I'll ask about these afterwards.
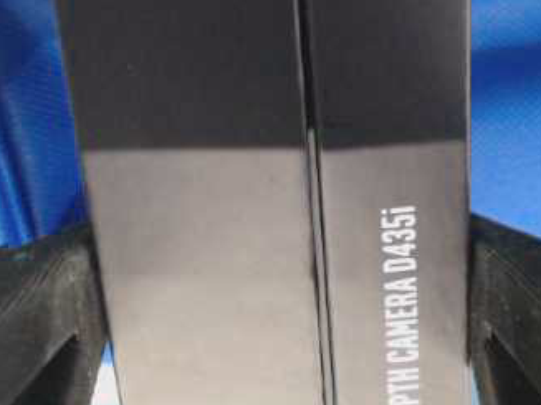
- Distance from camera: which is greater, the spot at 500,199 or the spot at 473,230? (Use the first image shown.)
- the spot at 500,199
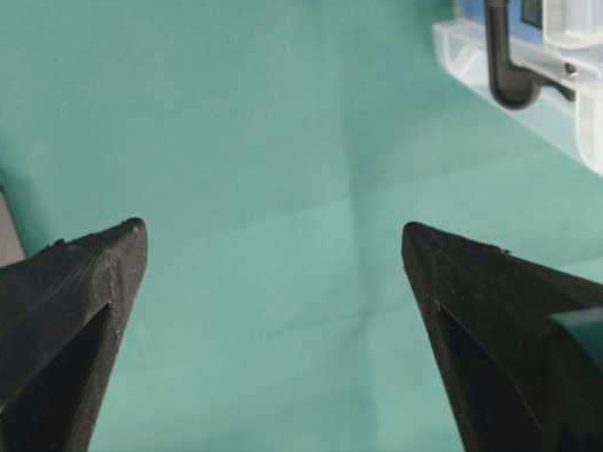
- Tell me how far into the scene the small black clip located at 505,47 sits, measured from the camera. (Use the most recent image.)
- approx. 311 millimeters
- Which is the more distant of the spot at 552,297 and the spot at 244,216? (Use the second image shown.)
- the spot at 244,216
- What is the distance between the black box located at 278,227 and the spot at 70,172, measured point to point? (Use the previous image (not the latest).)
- approx. 74 millimeters
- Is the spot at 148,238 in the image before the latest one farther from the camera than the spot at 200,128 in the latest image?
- no
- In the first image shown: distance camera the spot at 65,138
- approx. 205 millimeters
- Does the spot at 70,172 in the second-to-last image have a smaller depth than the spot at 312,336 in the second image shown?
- yes
